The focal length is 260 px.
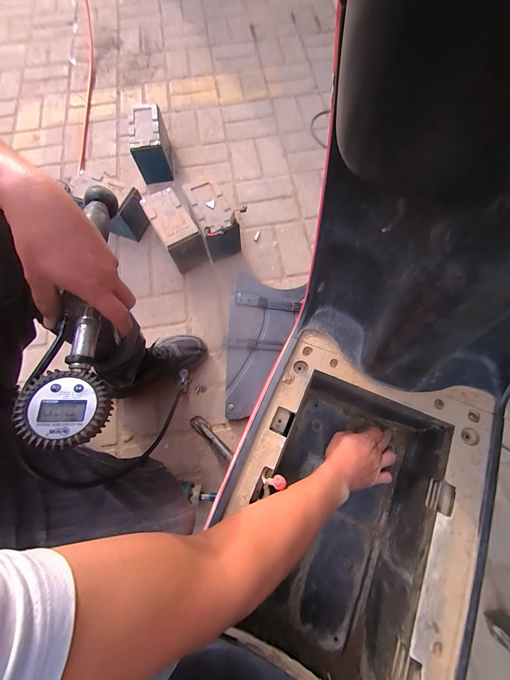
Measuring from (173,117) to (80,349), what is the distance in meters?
1.129

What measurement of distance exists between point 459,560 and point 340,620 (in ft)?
0.766

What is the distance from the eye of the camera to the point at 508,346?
1.144ft

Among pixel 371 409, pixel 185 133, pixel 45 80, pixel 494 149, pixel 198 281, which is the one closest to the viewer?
pixel 494 149

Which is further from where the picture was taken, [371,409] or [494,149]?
[371,409]

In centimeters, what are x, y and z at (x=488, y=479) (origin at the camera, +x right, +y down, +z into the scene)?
(30.3, 18.1, 33.4)

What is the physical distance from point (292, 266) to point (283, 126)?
0.585m

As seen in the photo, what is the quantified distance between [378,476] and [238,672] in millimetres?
295

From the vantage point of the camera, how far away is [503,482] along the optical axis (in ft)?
1.966

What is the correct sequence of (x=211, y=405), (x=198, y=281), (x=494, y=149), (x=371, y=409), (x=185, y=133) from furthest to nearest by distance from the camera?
(x=185, y=133) → (x=198, y=281) → (x=211, y=405) → (x=371, y=409) → (x=494, y=149)

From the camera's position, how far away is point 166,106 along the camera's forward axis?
1.010 m

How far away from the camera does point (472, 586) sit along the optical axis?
0.295 meters

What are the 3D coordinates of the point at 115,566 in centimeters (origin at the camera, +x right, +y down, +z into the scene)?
(-10.0, 16.3, 18.4)

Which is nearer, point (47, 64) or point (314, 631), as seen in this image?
point (314, 631)

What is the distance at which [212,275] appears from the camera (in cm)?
79.6

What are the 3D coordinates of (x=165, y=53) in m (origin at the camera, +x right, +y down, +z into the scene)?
(-0.380, -1.220, 1.093)

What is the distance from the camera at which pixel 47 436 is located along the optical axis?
0.753 ft

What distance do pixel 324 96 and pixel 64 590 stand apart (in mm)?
1417

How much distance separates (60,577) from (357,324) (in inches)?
16.81

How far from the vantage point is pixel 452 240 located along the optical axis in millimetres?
198

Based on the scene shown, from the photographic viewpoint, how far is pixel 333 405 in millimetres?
527

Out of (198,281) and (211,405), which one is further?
(198,281)

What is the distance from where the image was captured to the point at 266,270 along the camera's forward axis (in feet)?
2.613
